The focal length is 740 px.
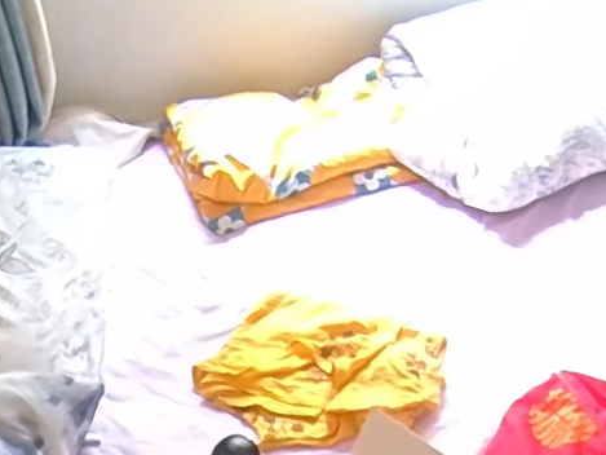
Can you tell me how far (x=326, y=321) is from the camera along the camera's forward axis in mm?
1215

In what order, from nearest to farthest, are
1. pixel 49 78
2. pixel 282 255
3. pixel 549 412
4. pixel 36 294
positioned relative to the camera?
1. pixel 549 412
2. pixel 36 294
3. pixel 282 255
4. pixel 49 78

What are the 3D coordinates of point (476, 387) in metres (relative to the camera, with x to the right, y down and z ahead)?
(0.260, 0.240, 1.121)

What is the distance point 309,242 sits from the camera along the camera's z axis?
1.449 m

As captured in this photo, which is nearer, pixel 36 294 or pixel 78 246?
pixel 36 294

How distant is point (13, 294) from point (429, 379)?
0.641 meters

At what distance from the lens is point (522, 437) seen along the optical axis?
988 mm

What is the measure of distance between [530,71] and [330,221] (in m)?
0.540

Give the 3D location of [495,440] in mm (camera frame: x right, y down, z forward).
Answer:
(257, 284, 995)

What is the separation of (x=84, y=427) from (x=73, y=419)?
0.84 inches

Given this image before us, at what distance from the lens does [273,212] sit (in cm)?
149.8

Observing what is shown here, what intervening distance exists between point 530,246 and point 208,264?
59.4 cm

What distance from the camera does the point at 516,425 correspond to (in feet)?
3.281

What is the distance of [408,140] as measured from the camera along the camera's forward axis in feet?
4.999

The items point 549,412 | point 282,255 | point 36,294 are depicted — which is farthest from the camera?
point 282,255

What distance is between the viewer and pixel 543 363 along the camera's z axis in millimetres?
1147

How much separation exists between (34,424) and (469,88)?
1.090 m

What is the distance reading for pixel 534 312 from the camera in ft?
4.082

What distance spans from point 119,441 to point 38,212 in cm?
45.5

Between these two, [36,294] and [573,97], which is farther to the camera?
[573,97]

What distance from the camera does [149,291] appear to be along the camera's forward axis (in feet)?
4.339

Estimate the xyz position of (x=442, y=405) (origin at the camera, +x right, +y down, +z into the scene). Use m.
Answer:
(0.203, 0.258, 1.081)
